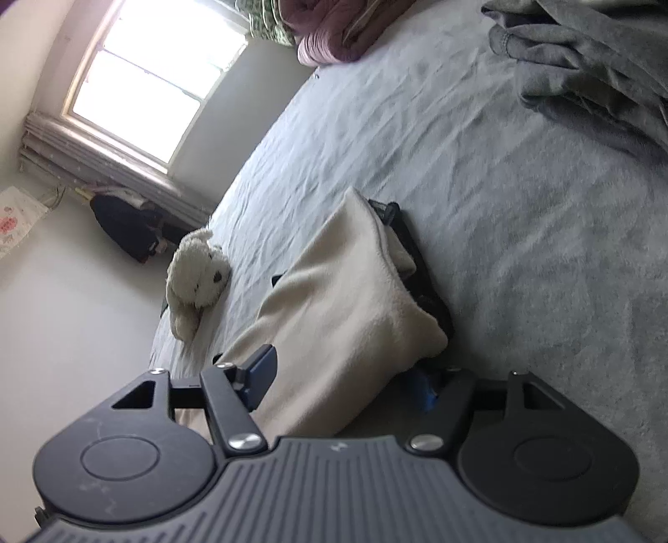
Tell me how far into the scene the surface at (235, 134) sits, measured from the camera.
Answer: 2.19 meters
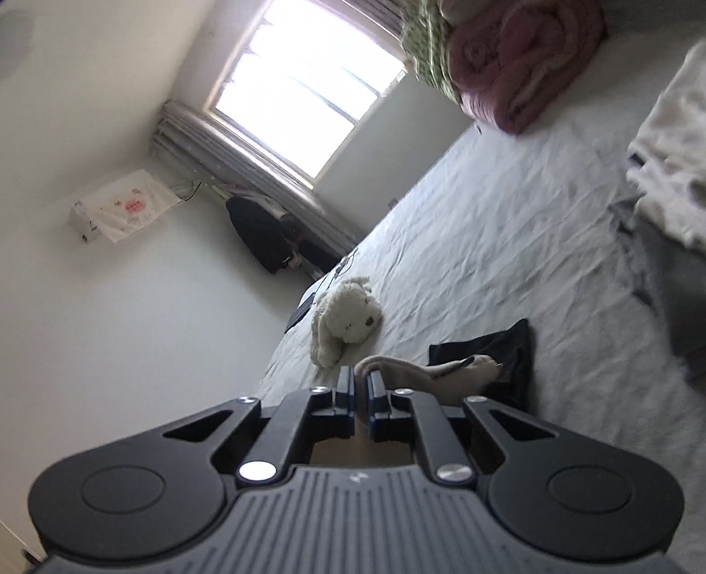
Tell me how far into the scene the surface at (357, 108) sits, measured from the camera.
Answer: 2.44 meters
